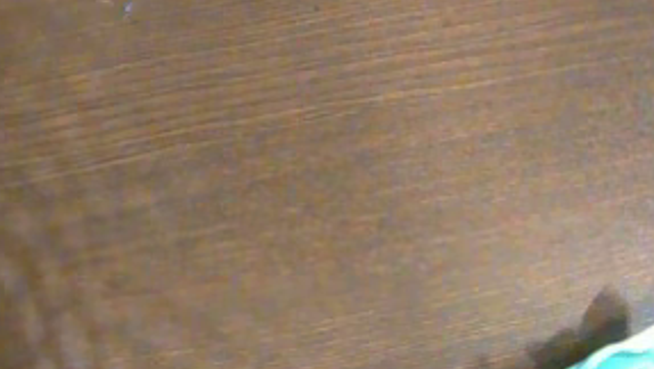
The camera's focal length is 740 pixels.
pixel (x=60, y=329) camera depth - 16 inches
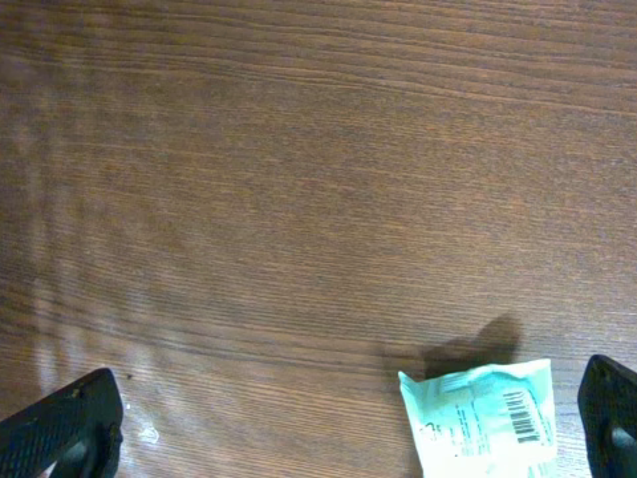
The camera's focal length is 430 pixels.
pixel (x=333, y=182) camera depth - 10 inches
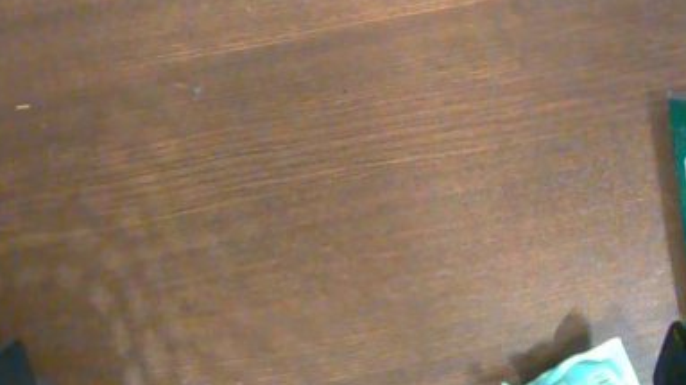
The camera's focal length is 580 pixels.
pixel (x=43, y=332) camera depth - 16 inches
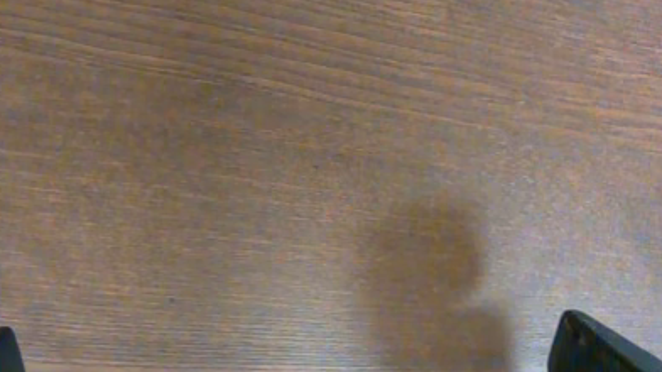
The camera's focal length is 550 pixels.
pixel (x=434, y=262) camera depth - 12 inches
